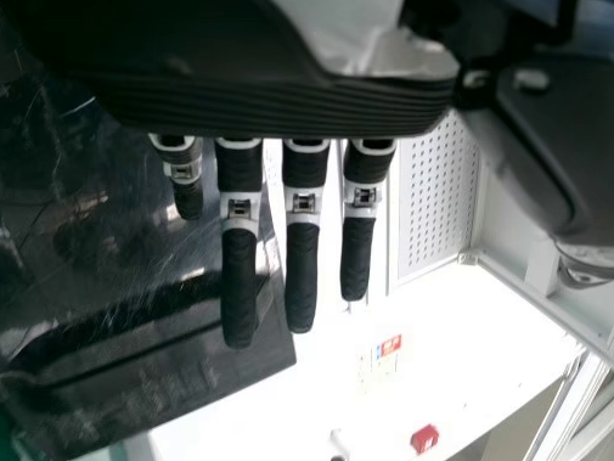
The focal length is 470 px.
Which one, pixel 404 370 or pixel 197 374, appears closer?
pixel 197 374

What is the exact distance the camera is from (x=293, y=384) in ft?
3.256

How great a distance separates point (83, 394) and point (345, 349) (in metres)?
0.775

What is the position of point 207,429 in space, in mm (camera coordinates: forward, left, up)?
(949, 213, -434)

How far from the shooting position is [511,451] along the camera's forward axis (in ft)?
7.092

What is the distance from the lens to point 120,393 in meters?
0.299

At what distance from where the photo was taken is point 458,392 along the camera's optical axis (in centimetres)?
135.6

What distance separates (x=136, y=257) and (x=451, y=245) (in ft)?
2.725

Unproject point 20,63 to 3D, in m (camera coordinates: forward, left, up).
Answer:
(0.190, 0.137, 0.081)

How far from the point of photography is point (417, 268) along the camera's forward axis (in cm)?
95.5

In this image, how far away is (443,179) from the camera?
89.2 centimetres

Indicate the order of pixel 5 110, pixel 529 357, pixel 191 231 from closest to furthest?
pixel 5 110, pixel 191 231, pixel 529 357

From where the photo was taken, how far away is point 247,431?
3.320 ft

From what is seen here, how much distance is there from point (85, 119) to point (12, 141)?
0.129 feet

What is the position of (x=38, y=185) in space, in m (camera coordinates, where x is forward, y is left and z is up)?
(0.220, 0.140, 0.024)

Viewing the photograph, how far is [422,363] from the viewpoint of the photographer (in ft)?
3.892

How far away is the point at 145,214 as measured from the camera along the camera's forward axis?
25.7 cm

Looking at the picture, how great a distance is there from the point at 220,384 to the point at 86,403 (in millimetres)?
101

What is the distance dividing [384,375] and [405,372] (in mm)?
71

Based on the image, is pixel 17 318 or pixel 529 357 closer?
pixel 17 318

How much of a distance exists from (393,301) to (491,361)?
0.615 meters

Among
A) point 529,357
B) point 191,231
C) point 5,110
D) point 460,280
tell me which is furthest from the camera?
point 529,357
